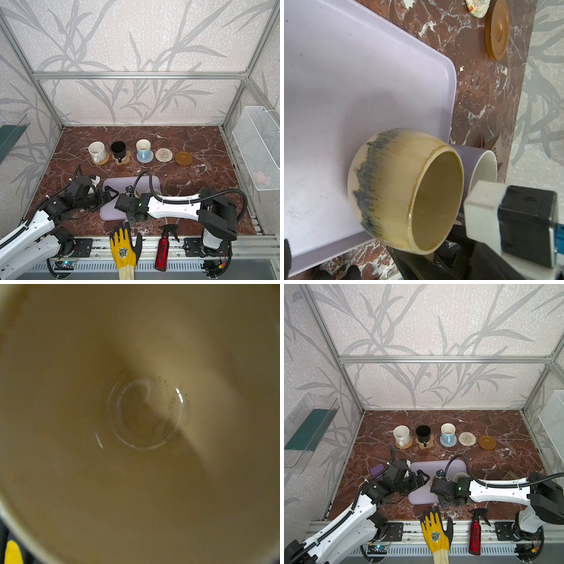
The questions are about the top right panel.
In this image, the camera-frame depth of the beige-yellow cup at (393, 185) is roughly 142 mm.
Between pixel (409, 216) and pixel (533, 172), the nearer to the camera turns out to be pixel (409, 216).
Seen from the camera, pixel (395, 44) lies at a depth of 226 mm.
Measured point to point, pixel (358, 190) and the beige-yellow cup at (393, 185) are 34 mm apart.
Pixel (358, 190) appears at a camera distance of 156 mm.
